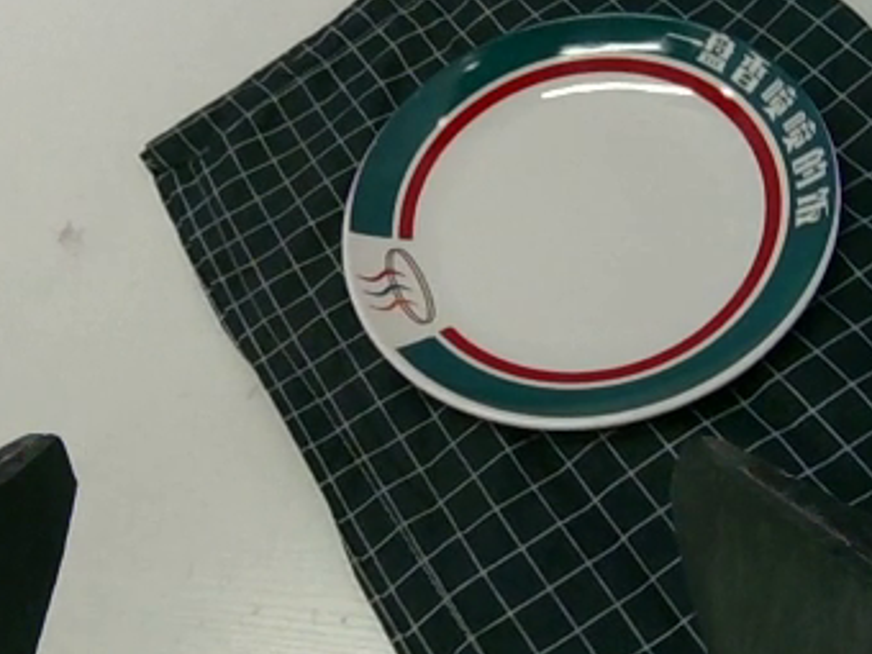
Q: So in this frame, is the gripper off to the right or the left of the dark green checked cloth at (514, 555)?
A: Left.
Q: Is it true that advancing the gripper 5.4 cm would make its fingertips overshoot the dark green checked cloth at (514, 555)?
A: No.
